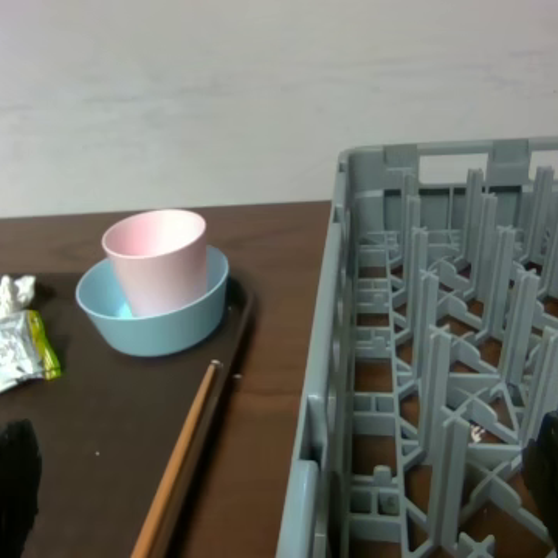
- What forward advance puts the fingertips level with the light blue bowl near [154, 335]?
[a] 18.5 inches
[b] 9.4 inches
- [b]
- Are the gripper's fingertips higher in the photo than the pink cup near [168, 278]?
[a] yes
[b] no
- [b]
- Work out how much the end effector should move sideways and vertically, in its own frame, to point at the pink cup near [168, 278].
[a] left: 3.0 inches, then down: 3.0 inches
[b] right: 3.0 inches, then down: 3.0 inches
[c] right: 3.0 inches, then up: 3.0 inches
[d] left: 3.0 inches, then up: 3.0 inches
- [a]
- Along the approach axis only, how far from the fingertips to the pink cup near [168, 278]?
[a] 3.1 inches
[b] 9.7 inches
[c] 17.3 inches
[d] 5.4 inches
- [b]
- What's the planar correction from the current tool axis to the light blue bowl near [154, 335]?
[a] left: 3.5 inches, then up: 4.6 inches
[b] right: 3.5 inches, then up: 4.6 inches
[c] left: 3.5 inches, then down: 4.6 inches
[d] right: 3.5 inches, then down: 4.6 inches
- [c]
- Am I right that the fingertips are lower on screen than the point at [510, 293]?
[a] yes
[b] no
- [a]
